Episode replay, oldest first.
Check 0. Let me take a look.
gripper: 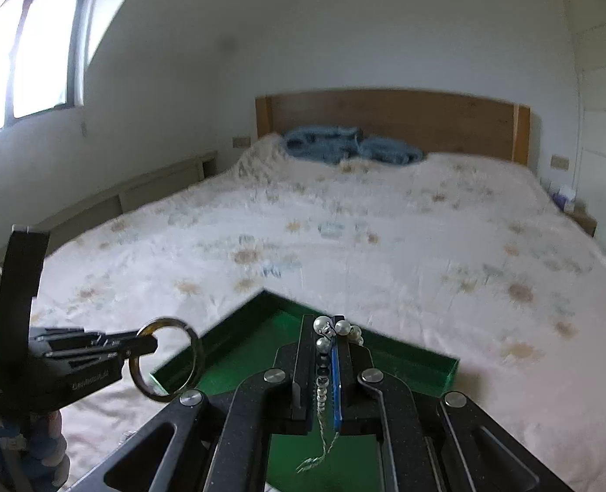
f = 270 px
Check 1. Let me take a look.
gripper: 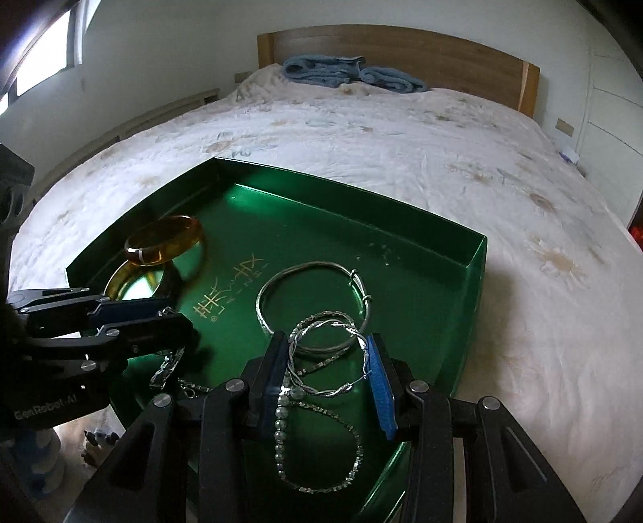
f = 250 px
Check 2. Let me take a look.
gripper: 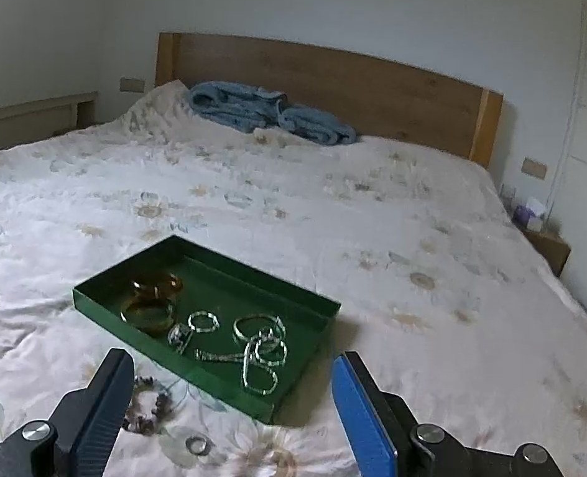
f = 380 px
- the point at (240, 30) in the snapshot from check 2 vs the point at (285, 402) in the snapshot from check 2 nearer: the point at (285, 402) in the snapshot from check 2
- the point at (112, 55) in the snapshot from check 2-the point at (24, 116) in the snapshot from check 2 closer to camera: the point at (24, 116) in the snapshot from check 2
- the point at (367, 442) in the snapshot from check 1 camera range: 3.8 inches
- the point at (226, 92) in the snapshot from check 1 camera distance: 59.3 inches
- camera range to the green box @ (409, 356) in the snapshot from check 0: 11.6 inches
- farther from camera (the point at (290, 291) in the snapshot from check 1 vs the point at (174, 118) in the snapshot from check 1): the point at (174, 118) in the snapshot from check 1
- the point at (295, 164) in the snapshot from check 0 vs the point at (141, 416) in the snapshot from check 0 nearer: the point at (141, 416) in the snapshot from check 0
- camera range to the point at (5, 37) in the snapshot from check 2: 48.2 inches
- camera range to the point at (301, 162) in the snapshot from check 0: 54.6 inches
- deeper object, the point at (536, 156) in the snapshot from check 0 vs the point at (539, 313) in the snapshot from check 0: the point at (536, 156) in the snapshot from check 0
